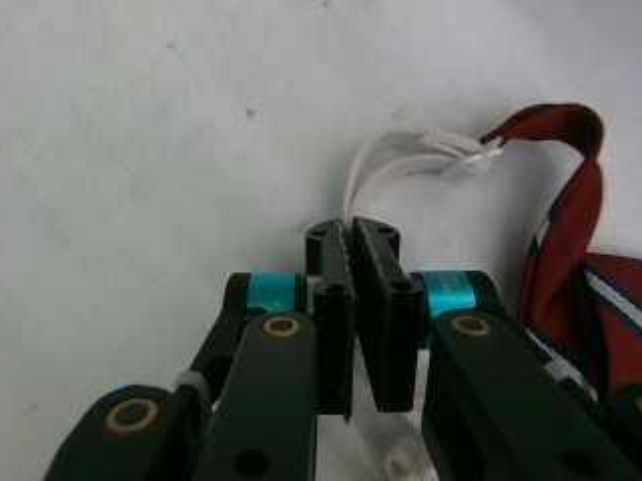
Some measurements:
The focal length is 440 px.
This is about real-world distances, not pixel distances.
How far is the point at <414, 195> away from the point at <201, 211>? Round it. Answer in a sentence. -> Going straight from the point at <414, 195> to the point at <201, 211> covers 2 inches.
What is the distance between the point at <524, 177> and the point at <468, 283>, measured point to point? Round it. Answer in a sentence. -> The real-world distance between the point at <524, 177> and the point at <468, 283> is approximately 2 inches.
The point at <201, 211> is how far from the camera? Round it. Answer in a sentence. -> The distance from the camera to the point at <201, 211> comes out to 4 inches.
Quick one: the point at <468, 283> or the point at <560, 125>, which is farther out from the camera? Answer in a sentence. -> Between the point at <560, 125> and the point at <468, 283>, the more distant from the lens is the point at <560, 125>.
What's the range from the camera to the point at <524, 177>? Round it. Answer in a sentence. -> In this image, the depth of the point at <524, 177> is roughly 5 inches.
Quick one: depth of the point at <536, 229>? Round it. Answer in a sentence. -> In this image, the depth of the point at <536, 229> is roughly 4 inches.
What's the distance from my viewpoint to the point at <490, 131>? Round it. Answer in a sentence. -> The point at <490, 131> has a depth from the camera of 5 inches.
